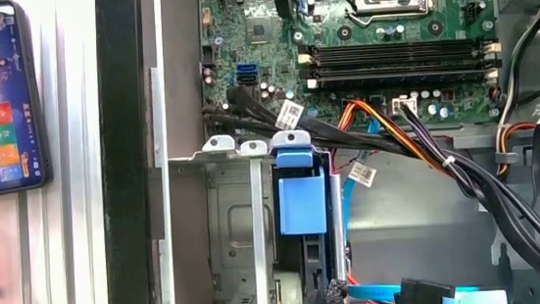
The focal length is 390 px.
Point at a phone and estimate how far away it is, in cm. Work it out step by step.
Pixel: (11, 95)
Opposite edges: (19, 4), (19, 190)
Size in the image = 190 − 4 = 186 px
Real size ≈ 16.4 cm
Distance = focal length × real size ÷ size in the image = 390 × 16.4 ÷ 186 = 34.4 cm
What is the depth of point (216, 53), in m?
0.319
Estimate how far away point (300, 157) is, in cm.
17.5
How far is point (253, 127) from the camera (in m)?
0.265
